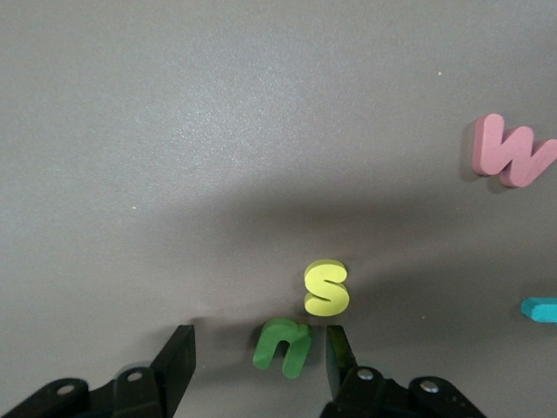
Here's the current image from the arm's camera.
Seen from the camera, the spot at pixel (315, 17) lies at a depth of 143 millimetres.
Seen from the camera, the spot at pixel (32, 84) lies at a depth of 147 millimetres.
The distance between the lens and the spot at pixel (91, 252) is 157 millimetres.
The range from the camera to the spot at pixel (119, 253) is 157 millimetres.
